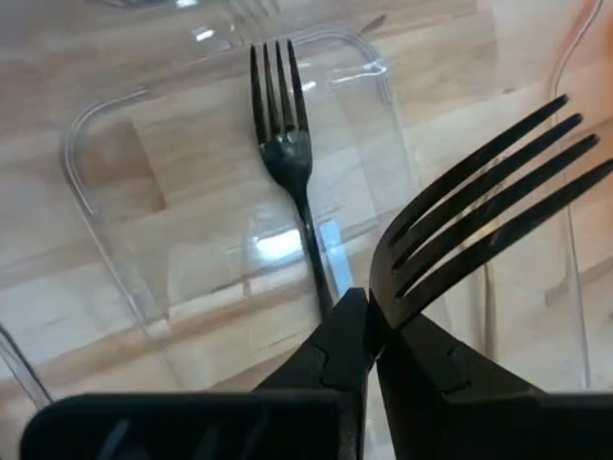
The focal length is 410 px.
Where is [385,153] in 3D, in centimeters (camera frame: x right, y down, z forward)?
(4.0, -3.8, 20.6)

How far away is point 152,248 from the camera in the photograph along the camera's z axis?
18.3 centimetres

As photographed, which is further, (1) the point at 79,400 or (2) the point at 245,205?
(2) the point at 245,205

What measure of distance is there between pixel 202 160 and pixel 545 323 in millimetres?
243

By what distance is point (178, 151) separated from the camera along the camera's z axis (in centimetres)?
17.7

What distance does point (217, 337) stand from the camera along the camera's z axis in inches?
7.89

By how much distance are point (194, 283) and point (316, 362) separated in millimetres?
136

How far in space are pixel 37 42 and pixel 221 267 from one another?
0.361 ft

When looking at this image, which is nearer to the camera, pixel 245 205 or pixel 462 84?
pixel 245 205

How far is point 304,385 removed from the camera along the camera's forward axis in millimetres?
59

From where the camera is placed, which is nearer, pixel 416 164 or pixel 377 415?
pixel 416 164

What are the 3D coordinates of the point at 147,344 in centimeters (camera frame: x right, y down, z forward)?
(-7.2, 5.2, 19.1)

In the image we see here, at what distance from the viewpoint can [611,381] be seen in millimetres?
306

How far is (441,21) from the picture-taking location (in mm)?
200

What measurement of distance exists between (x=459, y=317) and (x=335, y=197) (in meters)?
0.111

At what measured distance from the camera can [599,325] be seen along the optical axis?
286mm

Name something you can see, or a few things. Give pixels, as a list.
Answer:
- dark metal fork (497,192)

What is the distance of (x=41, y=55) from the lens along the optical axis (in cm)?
15.7
